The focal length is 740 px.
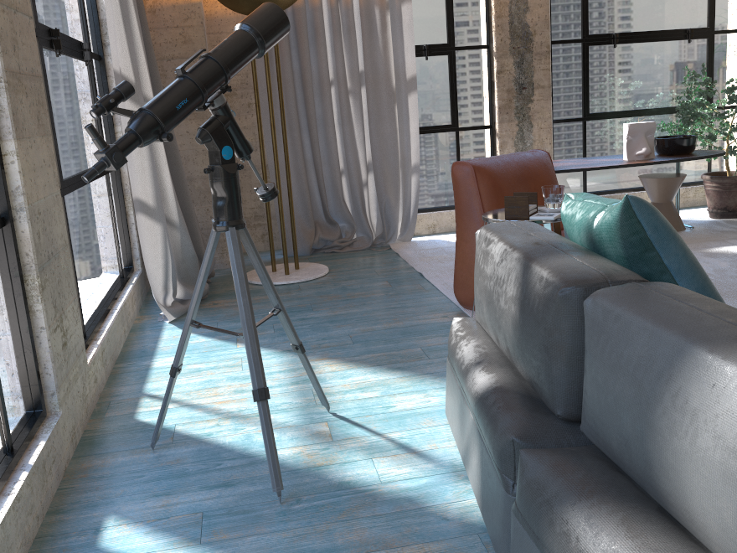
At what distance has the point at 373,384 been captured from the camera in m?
2.92

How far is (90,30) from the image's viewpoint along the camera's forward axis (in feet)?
13.4

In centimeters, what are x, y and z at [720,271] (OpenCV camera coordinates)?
(198, -3, 416)

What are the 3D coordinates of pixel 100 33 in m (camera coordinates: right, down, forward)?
(-1.53, -1.38, 4.21)

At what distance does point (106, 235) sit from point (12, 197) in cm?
169

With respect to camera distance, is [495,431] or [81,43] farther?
[81,43]

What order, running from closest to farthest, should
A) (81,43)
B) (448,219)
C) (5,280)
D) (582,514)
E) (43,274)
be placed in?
(582,514) < (5,280) < (43,274) < (81,43) < (448,219)

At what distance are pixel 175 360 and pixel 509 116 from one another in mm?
4216

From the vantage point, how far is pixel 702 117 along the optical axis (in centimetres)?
554

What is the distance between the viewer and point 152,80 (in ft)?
14.0

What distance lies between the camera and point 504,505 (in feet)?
5.46

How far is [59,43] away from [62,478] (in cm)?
183

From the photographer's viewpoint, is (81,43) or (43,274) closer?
(43,274)

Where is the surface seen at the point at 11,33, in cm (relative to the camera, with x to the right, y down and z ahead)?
(-110, -75, 228)

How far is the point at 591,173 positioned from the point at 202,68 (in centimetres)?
475

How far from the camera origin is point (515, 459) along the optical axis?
5.34 ft

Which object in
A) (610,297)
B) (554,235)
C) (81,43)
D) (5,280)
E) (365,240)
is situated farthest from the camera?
(365,240)

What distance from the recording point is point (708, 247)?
15.5ft

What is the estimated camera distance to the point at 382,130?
17.9 feet

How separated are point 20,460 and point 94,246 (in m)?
1.63

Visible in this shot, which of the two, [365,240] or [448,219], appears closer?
[365,240]

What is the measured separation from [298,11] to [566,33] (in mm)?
2196

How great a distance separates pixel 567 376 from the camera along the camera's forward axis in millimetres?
1618
